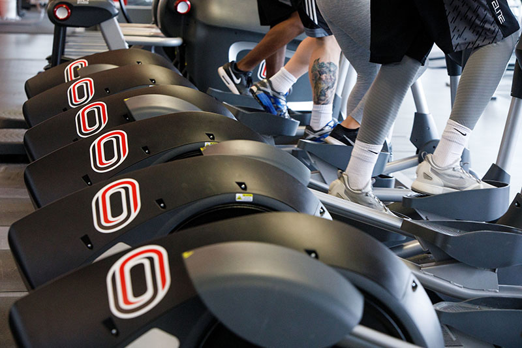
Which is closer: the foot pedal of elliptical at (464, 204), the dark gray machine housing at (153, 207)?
The dark gray machine housing is nearer the lens.

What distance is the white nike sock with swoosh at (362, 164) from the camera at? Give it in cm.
Estimated at 299 centimetres.

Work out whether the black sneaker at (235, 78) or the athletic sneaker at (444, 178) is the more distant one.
The black sneaker.

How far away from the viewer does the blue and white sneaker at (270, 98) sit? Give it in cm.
414 centimetres or so.

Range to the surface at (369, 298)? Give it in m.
Depth: 1.99 metres.

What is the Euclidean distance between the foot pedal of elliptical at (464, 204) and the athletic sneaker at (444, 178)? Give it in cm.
Straight line: 11 centimetres.

